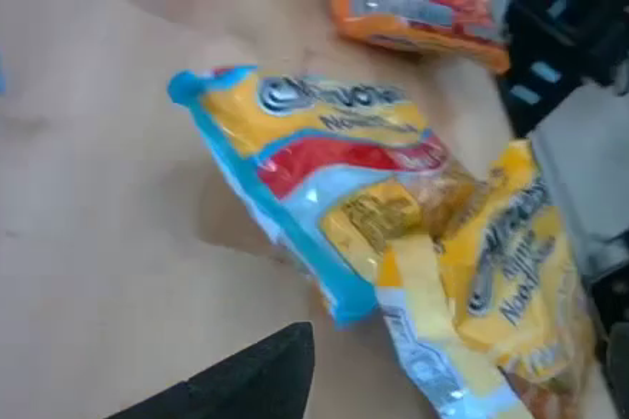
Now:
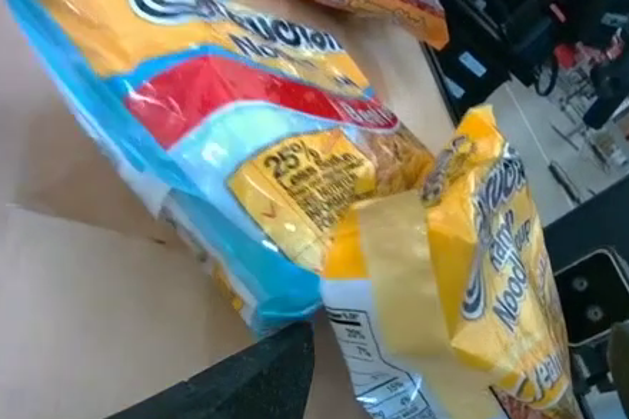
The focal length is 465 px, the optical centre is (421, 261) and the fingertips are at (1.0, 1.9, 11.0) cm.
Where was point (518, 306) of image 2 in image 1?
[525, 306]
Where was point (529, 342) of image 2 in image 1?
[530, 333]
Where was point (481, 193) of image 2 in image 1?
[491, 225]
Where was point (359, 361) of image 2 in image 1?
[402, 342]
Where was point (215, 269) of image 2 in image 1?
[312, 279]
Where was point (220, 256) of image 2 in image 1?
[315, 271]
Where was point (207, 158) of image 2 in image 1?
[306, 205]
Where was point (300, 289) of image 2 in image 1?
[364, 293]
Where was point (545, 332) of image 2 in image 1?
[548, 326]
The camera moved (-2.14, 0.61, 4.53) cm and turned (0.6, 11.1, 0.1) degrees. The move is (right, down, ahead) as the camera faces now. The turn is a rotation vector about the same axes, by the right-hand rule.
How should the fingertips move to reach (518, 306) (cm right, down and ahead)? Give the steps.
Match in image 1: (525, 306)
Lens distortion: small
Without the rotation = (525, 306) rotated by (-0.6, -11.1, -0.1) degrees = (433, 310)
Parallax in x = 433 - 518 = -85 px
Pixels from centre = 433 - 421 = 12 px
Depth = (focal length × move right - pixels from centre × move ahead) / parallax = (465 × (-2.14) - 12 × 4.53) / (-85) = (-995.1 - 54.36) / (-85) = -1049.46 / (-85) = 12.3 cm
Right of the camera = (x - centre x) × depth / focal length = (518 - 421) × 12.3 / 465 = 2.6 cm
Down from the camera = (y - centre y) × depth / focal length = (306 - 261) × 12.3 / 465 = 1.2 cm
Offset = (right, down, depth) - fingertips = (2.6, 1.2, 12.3) - (1.0, 1.9, 11.0) = (1.6, -0.7, 1.3) cm
Would closing now pinch that exact spot? no
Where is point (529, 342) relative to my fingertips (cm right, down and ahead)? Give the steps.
Match in image 1: (530, 333)
Lens distortion: small
Without the rotation = (530, 333) rotated by (-0.6, -11.1, -0.1) degrees = (438, 336)
Parallax in x = 438 - 529 = -91 px
Pixels from centre = 438 - 421 = 17 px
Depth = (focal length × move right - pixels from centre × move ahead) / parallax = (465 × (-2.14) - 17 × 4.53) / (-91) = (-995.1 - 77.01) / (-91) = -1072.11 / (-91) = 11.8 cm
Right of the camera = (x - centre x) × depth / focal length = (529 - 421) × 11.8 / 465 = 2.7 cm
Down from the camera = (y - centre y) × depth / focal length = (342 - 261) × 11.8 / 465 = 2.1 cm
Offset = (right, down, depth) - fingertips = (2.7, 2.1, 11.8) - (1.0, 1.9, 11.0) = (1.7, 0.2, 0.8) cm
Would closing now pinch that exact spot? maybe
